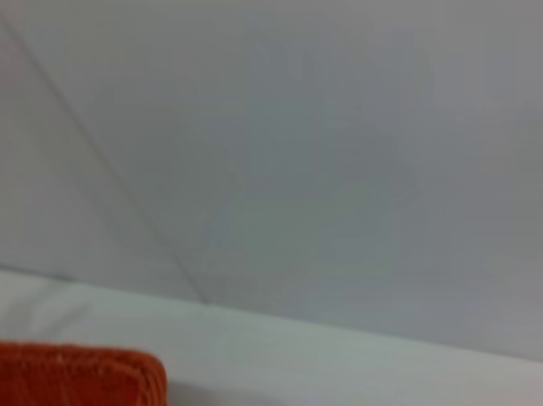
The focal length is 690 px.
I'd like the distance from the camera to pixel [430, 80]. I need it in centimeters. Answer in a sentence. I'd estimate 29.8 cm.
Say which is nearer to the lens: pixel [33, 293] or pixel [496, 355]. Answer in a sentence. Pixel [496, 355] is closest.
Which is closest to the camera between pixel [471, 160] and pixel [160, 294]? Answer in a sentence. That would be pixel [471, 160].
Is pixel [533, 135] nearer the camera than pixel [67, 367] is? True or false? true
